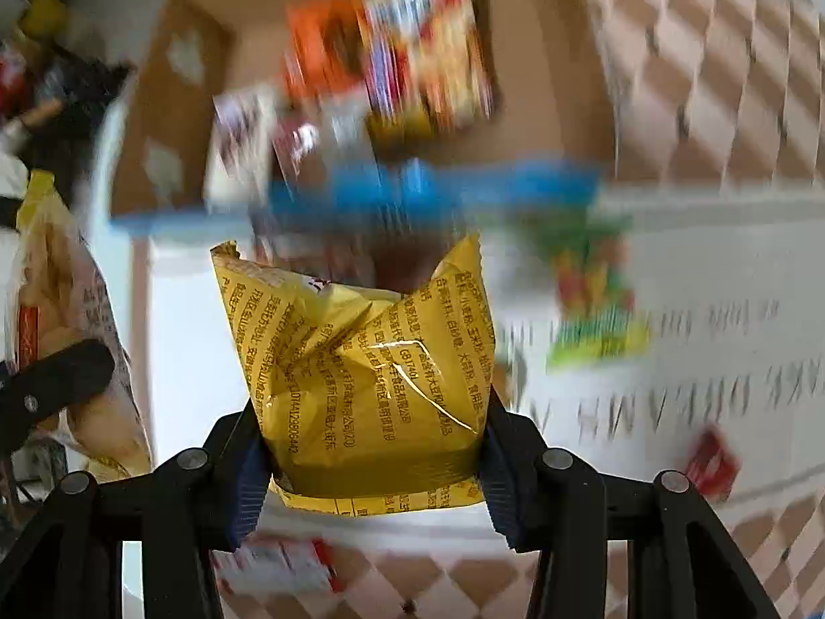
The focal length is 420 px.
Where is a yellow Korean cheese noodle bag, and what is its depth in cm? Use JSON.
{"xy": [366, 384], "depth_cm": 9.0}
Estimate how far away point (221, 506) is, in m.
0.066
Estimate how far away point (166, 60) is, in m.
0.322
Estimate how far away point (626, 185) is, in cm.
26.8
